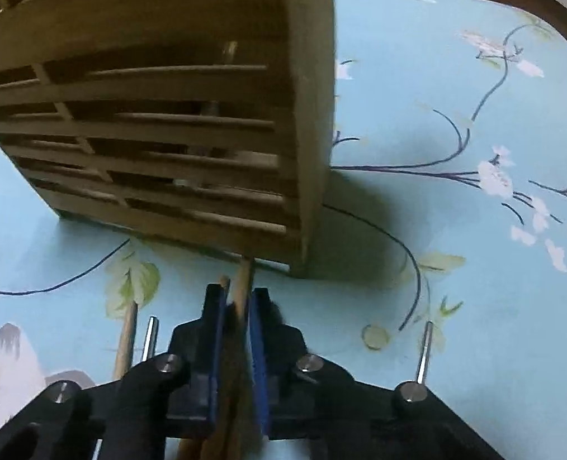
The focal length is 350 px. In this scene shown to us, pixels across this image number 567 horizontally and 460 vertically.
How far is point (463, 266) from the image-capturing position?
130 mm

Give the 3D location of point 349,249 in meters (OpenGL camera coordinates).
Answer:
(0.027, -0.008, -0.140)

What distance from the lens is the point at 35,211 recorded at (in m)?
0.164

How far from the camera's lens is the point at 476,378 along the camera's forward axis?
0.343 feet

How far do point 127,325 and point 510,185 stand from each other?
192mm

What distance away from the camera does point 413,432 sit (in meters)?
0.063

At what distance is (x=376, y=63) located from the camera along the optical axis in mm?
214

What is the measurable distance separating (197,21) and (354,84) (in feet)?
0.548

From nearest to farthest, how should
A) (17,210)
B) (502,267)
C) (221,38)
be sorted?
1. (221,38)
2. (502,267)
3. (17,210)

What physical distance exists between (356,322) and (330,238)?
0.123 ft

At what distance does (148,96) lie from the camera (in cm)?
7.6

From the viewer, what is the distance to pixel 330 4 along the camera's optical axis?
9.3 centimetres

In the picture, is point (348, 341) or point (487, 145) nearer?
point (348, 341)

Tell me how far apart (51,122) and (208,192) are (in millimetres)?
60

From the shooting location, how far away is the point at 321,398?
74mm

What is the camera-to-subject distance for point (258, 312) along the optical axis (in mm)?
107

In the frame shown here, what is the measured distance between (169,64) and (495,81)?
9.30 inches

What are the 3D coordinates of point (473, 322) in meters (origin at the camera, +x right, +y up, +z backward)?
(0.075, -0.036, -0.116)

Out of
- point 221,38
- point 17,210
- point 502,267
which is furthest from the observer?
point 17,210

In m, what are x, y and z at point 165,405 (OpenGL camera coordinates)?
(-0.026, -0.041, -0.070)

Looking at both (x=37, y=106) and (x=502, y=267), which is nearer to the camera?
(x=37, y=106)

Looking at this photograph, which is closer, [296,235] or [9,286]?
[296,235]

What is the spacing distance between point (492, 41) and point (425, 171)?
0.202 meters
